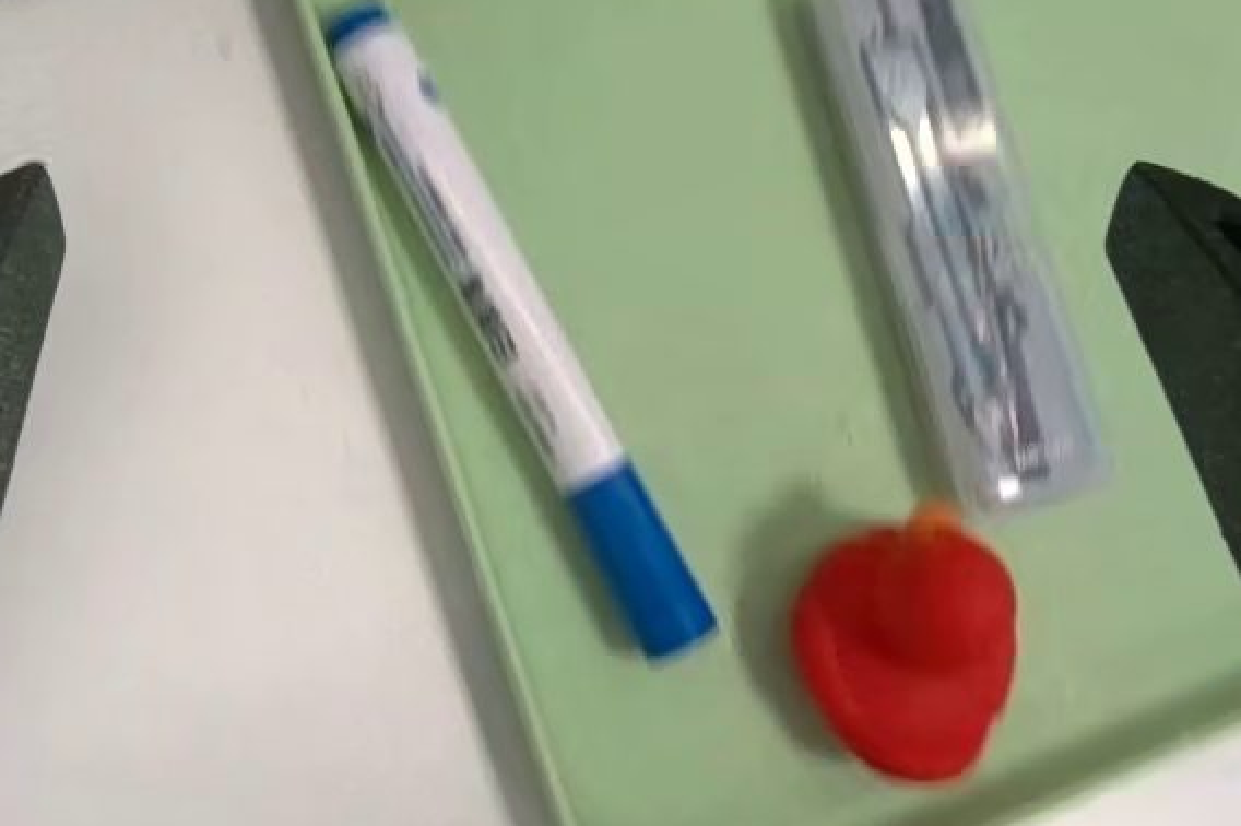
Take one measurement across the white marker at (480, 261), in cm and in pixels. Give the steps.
Actual size ≈ 14.5 cm
Endpoints: (347, 9), (685, 649)
Size in pixels = sqrt((685 - 347)^2 + (649 - 9)^2) = 724 px
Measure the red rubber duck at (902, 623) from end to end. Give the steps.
Actual size ≈ 4.6 cm
Endpoints: (849, 540), (983, 748)
Size in pixels = sqrt((983 - 849)^2 + (748 - 540)^2) = 247 px
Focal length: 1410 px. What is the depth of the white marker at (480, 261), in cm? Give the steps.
Depth = focal length * actual size / size in pixels = 1410 * 14.5 / 724 = 28.2 cm
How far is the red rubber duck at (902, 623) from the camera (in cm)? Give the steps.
Depth = focal length * actual size / size in pixels = 1410 * 4.6 / 247 = 26.3 cm
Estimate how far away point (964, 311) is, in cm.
30.4
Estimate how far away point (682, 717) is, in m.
0.286
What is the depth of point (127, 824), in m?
0.263
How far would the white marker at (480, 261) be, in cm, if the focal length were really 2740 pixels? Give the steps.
Depth = focal length * actual size / size in pixels = 2740 * 14.5 / 724 = 54.9 cm
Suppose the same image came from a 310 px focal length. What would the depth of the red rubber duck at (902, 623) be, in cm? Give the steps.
Depth = focal length * actual size / size in pixels = 310 * 4.6 / 247 = 5.8 cm
